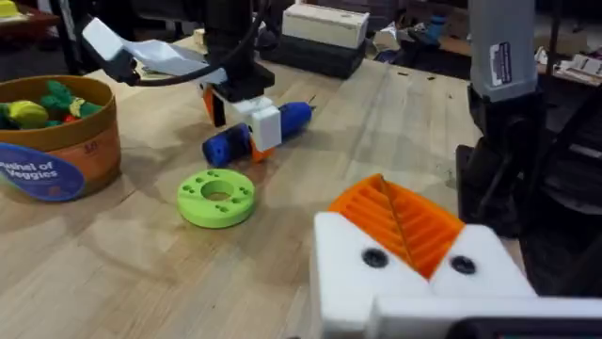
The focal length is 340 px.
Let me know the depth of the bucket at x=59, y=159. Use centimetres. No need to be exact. 35
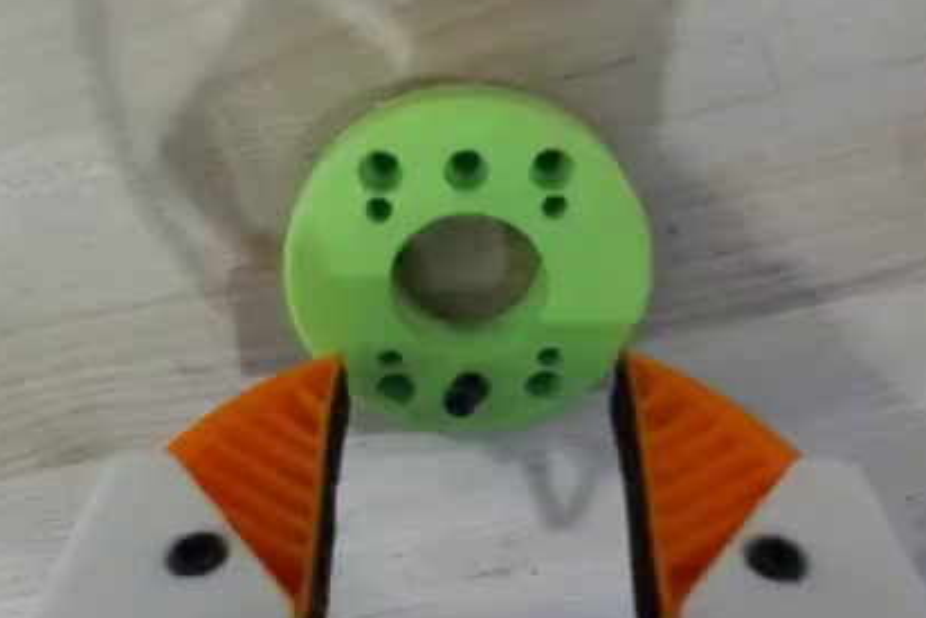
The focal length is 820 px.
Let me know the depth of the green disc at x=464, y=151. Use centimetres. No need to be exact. 19
